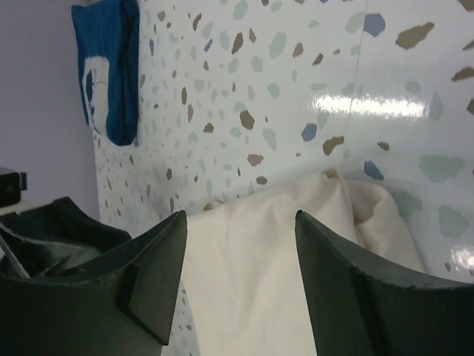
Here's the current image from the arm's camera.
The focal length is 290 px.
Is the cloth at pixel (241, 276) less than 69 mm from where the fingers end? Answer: no
